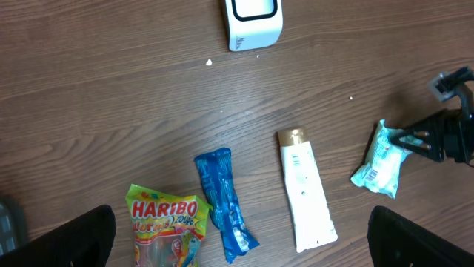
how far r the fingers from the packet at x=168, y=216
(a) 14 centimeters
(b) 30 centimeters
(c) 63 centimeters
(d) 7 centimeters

b

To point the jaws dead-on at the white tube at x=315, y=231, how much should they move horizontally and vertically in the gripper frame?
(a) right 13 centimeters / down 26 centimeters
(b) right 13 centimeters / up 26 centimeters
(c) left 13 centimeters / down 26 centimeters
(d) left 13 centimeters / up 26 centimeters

a

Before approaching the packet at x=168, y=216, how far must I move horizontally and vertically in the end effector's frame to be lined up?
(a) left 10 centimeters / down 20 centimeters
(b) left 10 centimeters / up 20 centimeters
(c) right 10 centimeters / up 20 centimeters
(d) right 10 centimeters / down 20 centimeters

a

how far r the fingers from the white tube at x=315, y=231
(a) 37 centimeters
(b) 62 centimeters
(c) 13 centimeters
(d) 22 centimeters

a

